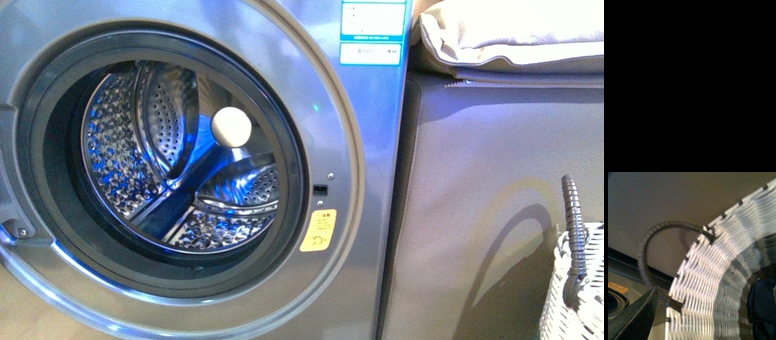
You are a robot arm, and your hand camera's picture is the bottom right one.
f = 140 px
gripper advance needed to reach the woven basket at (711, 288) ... 6 inches
